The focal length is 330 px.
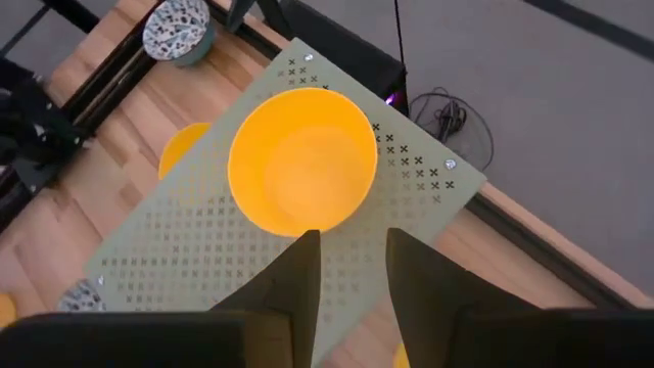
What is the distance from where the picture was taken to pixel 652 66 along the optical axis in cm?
113.8

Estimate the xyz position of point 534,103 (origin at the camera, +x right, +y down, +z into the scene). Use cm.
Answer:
(76.8, -30.0, 119.9)

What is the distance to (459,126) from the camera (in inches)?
48.40

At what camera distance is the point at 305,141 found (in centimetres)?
29.2

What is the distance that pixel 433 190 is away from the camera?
270mm

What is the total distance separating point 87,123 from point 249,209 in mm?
482

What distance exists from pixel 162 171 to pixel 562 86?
4.452 ft

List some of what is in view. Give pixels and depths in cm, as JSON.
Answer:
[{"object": "green perforated stand", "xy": [337, 245], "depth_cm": 27.8}]

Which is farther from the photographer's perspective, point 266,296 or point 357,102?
point 357,102

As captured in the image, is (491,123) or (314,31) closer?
(314,31)

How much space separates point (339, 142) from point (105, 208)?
1.475ft

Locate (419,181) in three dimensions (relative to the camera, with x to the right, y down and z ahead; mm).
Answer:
(79, -4, 274)

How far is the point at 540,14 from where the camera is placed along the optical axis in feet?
4.206

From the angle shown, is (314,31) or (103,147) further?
(314,31)

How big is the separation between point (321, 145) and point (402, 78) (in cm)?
68.4

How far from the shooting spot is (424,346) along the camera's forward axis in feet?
0.248

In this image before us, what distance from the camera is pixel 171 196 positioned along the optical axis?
32.8 centimetres

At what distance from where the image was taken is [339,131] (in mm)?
281
